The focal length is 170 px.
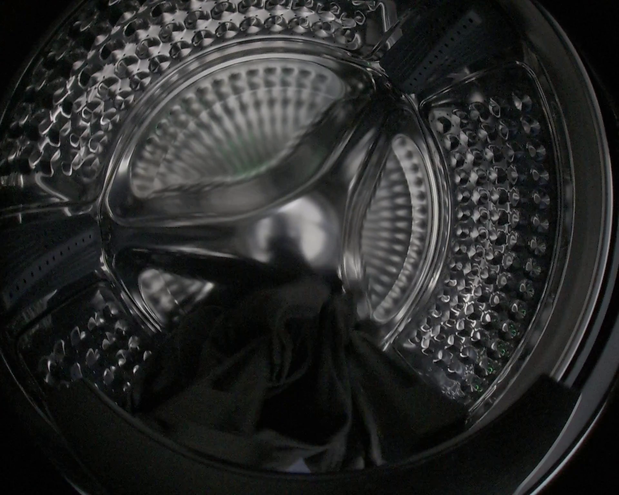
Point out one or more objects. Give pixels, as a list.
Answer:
- drum (244,149)

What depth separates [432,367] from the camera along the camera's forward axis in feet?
0.57

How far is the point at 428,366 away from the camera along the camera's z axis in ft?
0.59
